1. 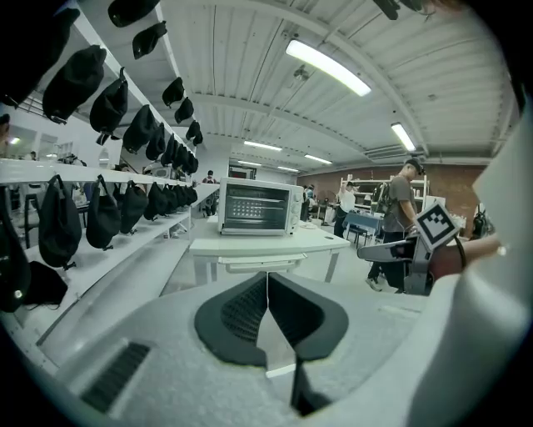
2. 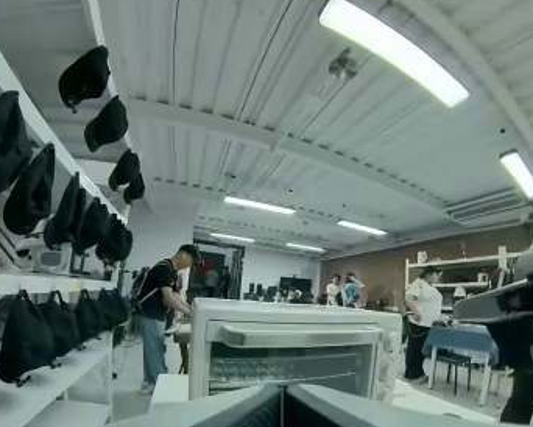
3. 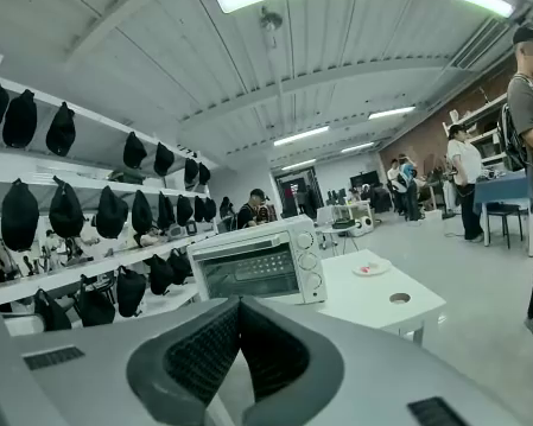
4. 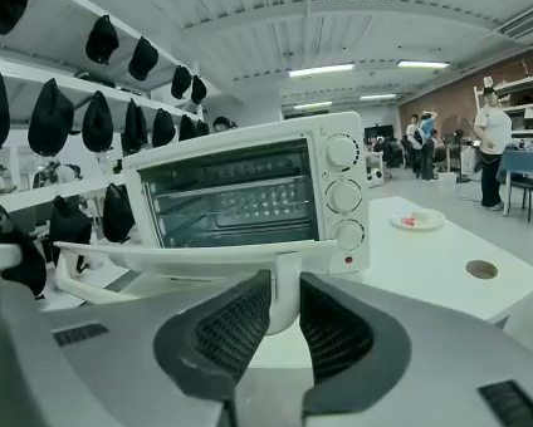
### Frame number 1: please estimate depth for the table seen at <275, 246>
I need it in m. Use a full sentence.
The table seen at <275, 246> lies at roughly 0.51 meters from the camera.

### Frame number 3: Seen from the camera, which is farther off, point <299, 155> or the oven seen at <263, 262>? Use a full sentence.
Comparing how far point <299, 155> and the oven seen at <263, 262> are from the camera, the farther is point <299, 155>.

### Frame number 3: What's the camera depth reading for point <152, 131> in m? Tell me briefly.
Along the camera's viewing axis, point <152, 131> is 2.22 meters out.

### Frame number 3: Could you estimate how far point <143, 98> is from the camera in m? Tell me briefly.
The depth of point <143, 98> is 1.73 meters.

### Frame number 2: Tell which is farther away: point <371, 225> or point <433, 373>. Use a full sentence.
Looking at point <371, 225> and point <433, 373>, the one further back is point <371, 225>.

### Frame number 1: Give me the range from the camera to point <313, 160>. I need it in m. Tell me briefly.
The depth of point <313, 160> is 4.72 meters.

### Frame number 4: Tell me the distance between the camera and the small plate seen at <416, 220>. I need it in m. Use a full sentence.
The small plate seen at <416, 220> lies at roughly 0.42 meters from the camera.

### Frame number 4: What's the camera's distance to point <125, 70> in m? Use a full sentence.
From the look of it, point <125, 70> is 1.01 meters from the camera.

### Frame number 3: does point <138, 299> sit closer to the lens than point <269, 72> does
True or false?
True

